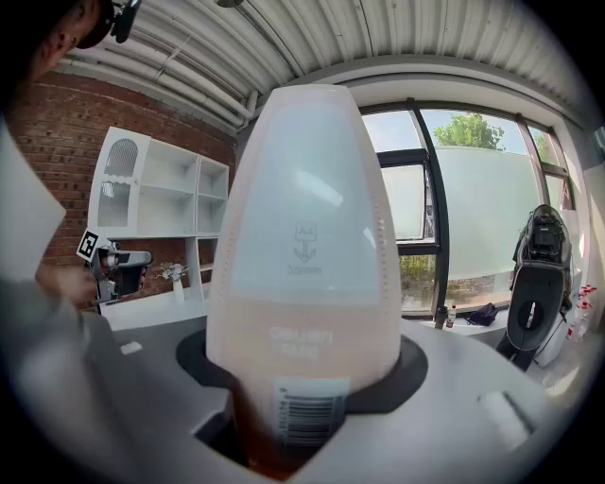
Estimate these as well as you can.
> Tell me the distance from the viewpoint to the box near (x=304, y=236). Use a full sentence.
In camera coordinates, the box near (x=304, y=236) has a depth of 6.6 centimeters.
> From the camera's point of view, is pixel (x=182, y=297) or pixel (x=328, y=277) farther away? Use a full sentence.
Of pixel (x=328, y=277) and pixel (x=182, y=297), the more distant from the viewpoint is pixel (x=182, y=297).
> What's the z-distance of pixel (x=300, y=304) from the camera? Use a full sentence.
Relative to the camera, pixel (x=300, y=304) sits at a depth of 5.7 centimeters.
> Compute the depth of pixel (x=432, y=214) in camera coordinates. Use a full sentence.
Pixel (x=432, y=214) has a depth from the camera of 97.6 centimeters.
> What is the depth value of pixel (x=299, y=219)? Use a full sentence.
From the lens, pixel (x=299, y=219) is about 6.8 centimeters away.
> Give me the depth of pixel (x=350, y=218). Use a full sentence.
Relative to the camera, pixel (x=350, y=218) sits at a depth of 6.7 centimeters.
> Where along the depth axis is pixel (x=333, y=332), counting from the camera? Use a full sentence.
The estimated depth of pixel (x=333, y=332) from the camera is 5.3 centimeters.
